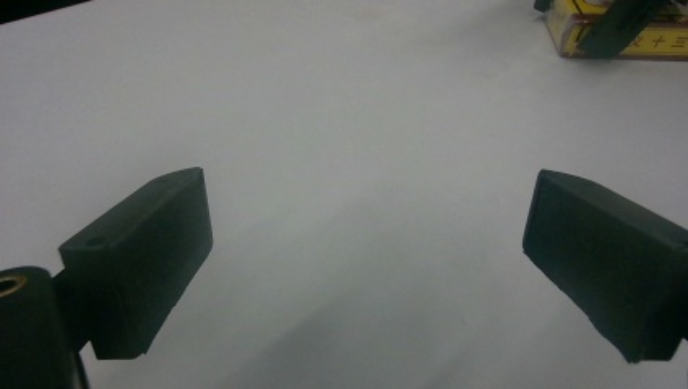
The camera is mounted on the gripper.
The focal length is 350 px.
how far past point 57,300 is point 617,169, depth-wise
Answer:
10.8 cm.
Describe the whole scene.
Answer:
Two dark gripper fingers reach in from the left and right over a plain, pale surface. The space between them is empty, and a yellow box with dark printing is partly visible at the upper right, with something dark in front of it.
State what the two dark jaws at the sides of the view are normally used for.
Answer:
Gripping and holding objects
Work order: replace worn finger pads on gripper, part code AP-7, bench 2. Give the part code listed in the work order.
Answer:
The part code listed is AP-7.
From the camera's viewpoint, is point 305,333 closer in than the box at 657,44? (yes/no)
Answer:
Yes.
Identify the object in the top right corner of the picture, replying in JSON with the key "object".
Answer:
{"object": "yellow box with dark printed characters"}
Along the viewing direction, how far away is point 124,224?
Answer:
6.6 cm.
